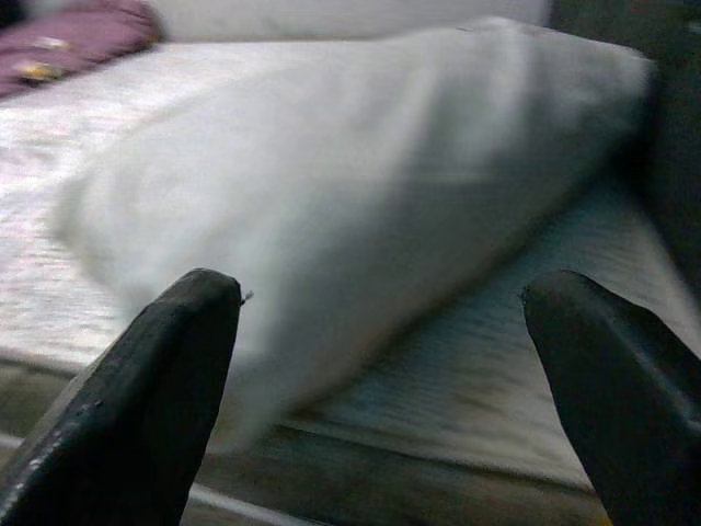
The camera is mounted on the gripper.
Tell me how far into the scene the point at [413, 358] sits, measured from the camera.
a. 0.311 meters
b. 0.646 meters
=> a
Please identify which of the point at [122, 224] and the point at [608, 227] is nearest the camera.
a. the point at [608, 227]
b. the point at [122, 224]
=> b
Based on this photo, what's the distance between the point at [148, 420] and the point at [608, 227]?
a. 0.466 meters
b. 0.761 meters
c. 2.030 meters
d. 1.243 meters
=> a
